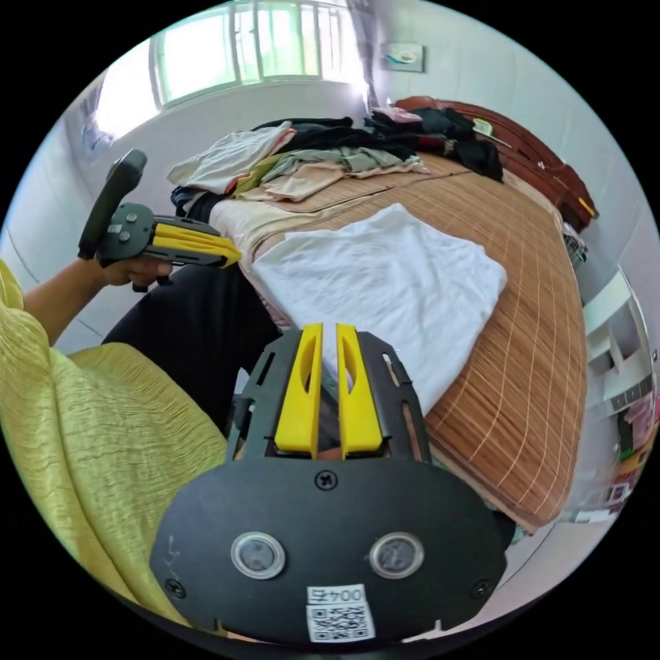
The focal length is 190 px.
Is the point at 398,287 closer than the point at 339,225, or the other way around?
the point at 398,287

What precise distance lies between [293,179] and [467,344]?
773 mm

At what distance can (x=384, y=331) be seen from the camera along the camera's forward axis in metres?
0.253

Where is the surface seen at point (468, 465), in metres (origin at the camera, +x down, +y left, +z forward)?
(0.187, -0.196, 0.197)

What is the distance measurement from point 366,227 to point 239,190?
1.830ft

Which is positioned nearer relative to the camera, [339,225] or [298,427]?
[298,427]

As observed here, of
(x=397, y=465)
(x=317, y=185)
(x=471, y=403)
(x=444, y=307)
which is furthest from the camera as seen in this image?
(x=317, y=185)

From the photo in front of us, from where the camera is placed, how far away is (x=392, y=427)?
64mm

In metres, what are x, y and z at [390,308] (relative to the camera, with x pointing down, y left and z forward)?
(-0.041, -0.086, 0.277)

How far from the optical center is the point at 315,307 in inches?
11.17

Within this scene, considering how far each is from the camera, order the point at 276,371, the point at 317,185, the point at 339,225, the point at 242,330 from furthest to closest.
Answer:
the point at 317,185 → the point at 339,225 → the point at 242,330 → the point at 276,371

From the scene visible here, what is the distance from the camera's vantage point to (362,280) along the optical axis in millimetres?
299

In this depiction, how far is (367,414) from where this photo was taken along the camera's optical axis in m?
0.070

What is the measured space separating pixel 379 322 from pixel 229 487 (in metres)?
0.248

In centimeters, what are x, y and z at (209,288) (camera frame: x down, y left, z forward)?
(-9.9, 25.6, 34.6)

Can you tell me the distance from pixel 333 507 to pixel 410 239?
48.1 centimetres

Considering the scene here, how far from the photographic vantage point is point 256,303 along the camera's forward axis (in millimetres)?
423

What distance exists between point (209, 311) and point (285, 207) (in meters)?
0.405

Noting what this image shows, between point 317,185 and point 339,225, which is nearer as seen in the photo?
point 339,225

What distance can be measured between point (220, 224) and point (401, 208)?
54.2 cm

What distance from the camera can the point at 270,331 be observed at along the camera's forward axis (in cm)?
42.4

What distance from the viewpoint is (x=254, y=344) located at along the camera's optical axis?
395 mm

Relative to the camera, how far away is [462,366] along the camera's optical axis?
244mm
